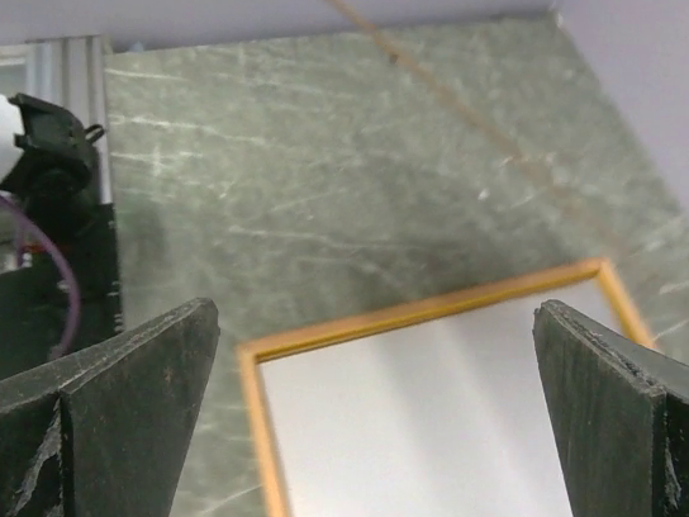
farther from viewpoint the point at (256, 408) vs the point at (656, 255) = The point at (656, 255).
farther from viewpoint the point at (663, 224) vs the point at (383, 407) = The point at (663, 224).
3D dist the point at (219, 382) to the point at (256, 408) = 5.0 centimeters.
